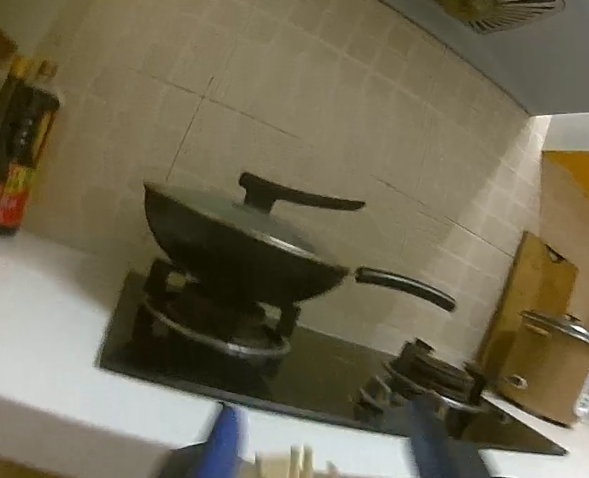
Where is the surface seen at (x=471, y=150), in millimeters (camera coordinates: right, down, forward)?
(445, -239, 1022)

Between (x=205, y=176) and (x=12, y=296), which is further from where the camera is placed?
(x=205, y=176)

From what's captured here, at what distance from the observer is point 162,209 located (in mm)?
496

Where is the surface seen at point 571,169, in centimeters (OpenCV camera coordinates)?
(82.6, -24.1, 109.9)

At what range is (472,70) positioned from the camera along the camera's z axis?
1.00m

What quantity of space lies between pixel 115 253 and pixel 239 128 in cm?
34.6

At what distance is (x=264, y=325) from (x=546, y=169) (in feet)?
3.27

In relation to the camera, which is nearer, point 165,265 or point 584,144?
point 165,265

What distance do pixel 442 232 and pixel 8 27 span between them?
1.09 m

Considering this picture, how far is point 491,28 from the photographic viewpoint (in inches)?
32.41

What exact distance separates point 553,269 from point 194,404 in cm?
119.7

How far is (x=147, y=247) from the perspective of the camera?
0.81m

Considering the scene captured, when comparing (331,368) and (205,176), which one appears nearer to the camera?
(331,368)

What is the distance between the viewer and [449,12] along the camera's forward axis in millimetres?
830

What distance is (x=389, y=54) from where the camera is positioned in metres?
0.92

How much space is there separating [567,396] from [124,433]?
3.142 ft

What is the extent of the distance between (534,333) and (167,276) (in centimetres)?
82.8

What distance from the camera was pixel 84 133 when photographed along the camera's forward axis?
745mm

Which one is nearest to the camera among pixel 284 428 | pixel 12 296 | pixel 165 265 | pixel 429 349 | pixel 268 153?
pixel 284 428

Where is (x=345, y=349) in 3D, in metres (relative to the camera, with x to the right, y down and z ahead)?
(0.090, 0.197, 0.749)

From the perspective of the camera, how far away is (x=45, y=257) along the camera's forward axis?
59.6 cm

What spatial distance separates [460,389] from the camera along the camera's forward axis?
2.208 ft

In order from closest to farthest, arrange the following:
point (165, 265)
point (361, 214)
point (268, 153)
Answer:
point (165, 265)
point (268, 153)
point (361, 214)
